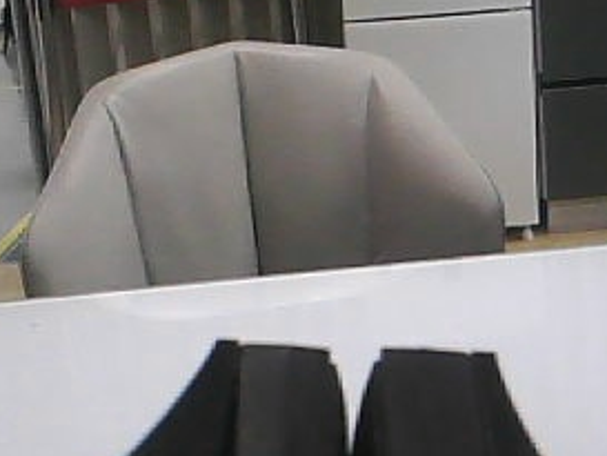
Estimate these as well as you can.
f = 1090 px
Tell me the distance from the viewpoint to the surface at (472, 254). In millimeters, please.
1104 mm
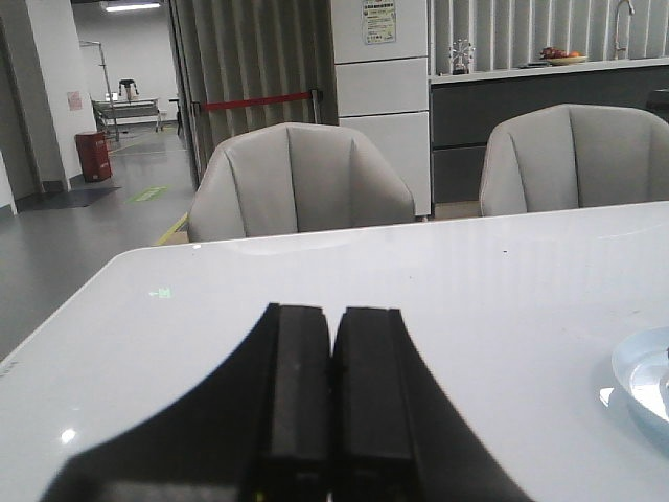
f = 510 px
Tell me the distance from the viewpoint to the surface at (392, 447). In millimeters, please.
74 mm
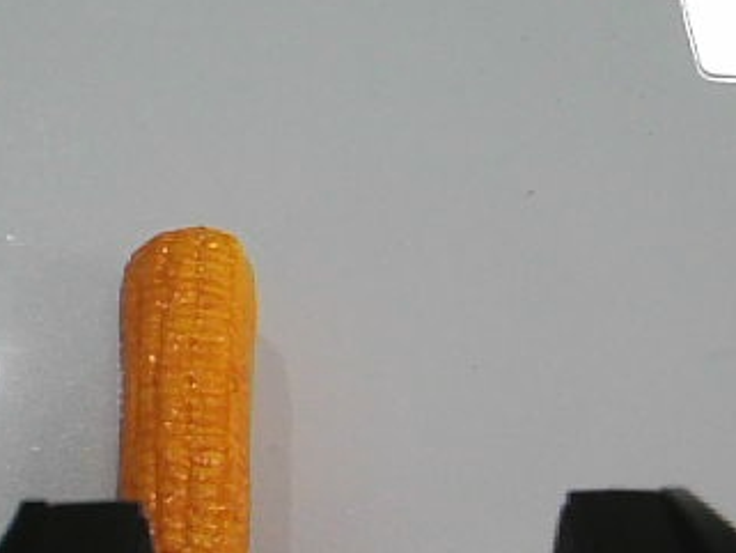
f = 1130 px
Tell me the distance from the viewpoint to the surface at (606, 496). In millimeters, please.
117 mm
